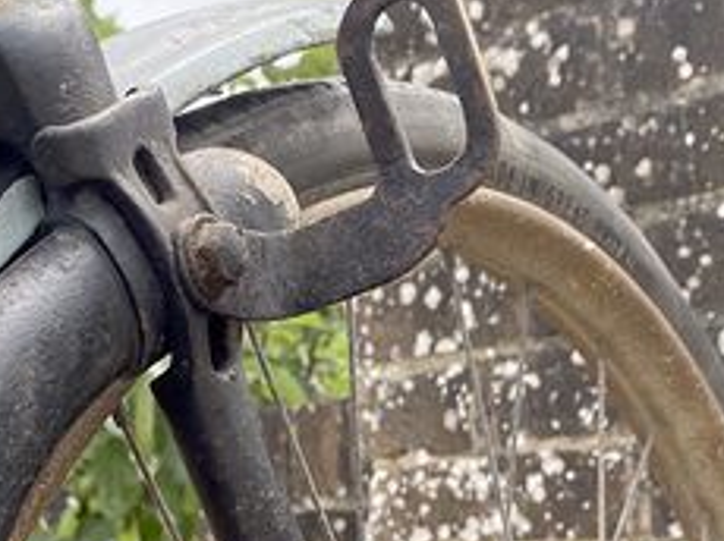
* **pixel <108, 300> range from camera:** 528 millimeters
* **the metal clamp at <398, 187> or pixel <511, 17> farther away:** pixel <511, 17>
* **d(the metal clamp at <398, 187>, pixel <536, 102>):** 438 millimeters
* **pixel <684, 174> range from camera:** 940 millimeters
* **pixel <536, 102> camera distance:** 976 millimeters
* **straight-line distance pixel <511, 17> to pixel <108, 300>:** 501 millimeters
